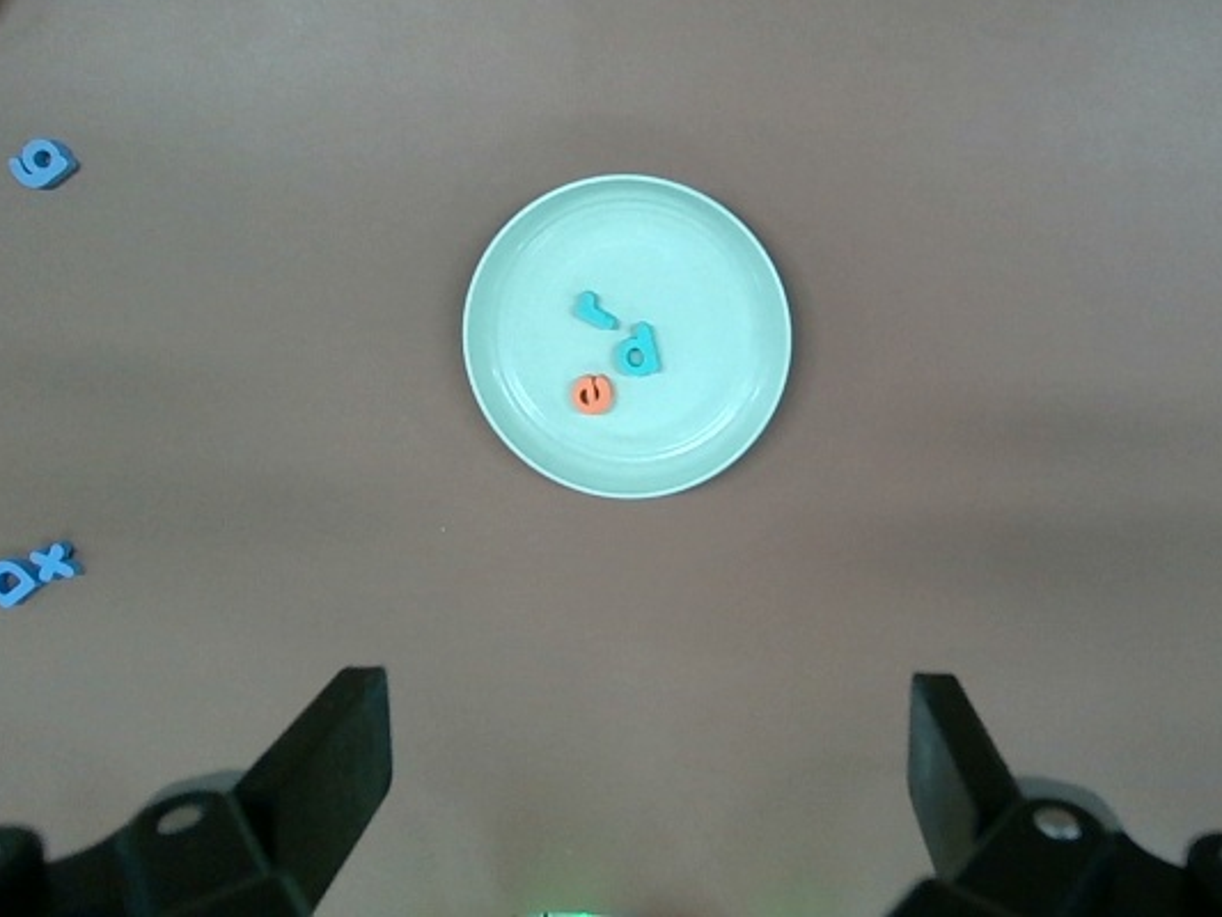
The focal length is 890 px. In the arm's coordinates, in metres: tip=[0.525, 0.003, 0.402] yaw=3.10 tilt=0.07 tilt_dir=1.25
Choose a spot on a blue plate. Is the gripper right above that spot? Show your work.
Blue plate: pixel (647, 257)
Spot straight below the gripper: (705, 348)
Offset right in the image ≈ -0.035 m
Offset up in the image ≈ 0.057 m
Image right, in the arm's axes = (cos(yaw), sin(yaw)) = (cos(3.10), sin(3.10)) = (-0.999, 0.042)
Image up, in the arm's axes = (-sin(yaw), cos(yaw)) = (-0.042, -0.999)
Move = offset right * image right + offset up * image up = -0.035 * (-0.999, 0.042) + 0.057 * (-0.042, -0.999) = (0.033, -0.058) m
New position = tip + move = (0.525, 0.003) + (0.033, -0.058) = (0.558, -0.055) m
Length of the move = sqrt(0.033^2 + (-0.058)^2) = 0.067 m
Lined up (within 0.02 m)? 0.067 >= 0.02, so no
